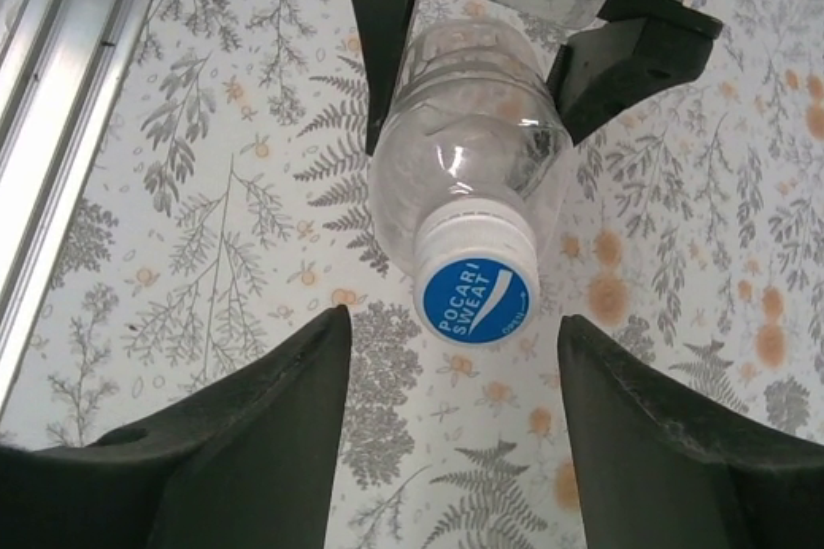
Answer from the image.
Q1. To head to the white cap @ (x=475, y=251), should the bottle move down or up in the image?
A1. down

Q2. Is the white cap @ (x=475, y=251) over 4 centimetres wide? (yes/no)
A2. no

